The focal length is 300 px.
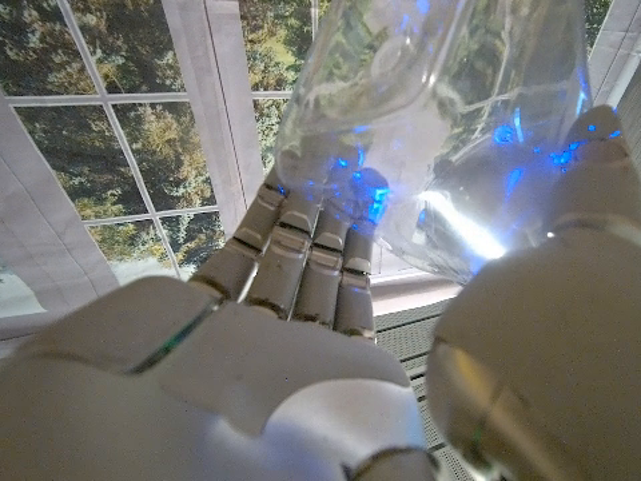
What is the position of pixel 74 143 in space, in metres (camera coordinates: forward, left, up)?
(0.531, 0.382, 0.140)

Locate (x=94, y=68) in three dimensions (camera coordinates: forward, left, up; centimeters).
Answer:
(48.0, 31.7, 22.5)

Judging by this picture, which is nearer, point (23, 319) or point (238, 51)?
point (238, 51)

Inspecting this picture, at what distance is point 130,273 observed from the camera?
690 millimetres

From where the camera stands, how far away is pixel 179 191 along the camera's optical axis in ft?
1.993

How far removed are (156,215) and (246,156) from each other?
0.206m

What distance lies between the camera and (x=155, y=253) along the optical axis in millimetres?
673

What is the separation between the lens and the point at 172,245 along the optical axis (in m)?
0.669

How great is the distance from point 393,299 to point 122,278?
2.193 ft

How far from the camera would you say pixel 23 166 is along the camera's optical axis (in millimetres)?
536

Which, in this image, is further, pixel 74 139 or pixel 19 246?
pixel 19 246

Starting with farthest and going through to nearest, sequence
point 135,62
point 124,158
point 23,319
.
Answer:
point 23,319, point 124,158, point 135,62

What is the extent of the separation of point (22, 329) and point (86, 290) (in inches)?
6.48

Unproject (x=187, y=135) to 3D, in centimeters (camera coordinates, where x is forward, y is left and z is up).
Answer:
(55.5, 22.3, 16.6)

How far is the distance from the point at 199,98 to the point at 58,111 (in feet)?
0.637

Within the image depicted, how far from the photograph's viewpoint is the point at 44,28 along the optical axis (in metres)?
0.448

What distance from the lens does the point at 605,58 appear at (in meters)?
0.605

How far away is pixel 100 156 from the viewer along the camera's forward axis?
0.548m

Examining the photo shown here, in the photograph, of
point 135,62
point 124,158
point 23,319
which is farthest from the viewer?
point 23,319

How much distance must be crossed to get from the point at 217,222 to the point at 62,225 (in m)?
0.253

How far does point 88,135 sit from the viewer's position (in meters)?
0.528

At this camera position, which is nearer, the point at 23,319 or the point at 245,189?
the point at 245,189

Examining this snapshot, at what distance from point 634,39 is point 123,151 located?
1.052 meters
